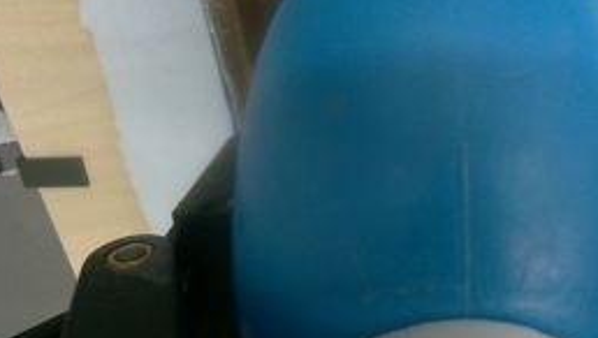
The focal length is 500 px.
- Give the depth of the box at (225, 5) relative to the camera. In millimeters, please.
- 107 millimeters
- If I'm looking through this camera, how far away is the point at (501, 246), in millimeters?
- 58 millimeters
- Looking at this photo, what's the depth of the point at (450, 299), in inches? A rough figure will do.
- 2 inches
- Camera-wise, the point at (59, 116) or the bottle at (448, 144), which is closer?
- the bottle at (448, 144)
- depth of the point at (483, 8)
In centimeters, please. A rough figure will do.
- 6 centimeters
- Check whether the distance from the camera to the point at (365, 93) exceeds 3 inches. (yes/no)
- no
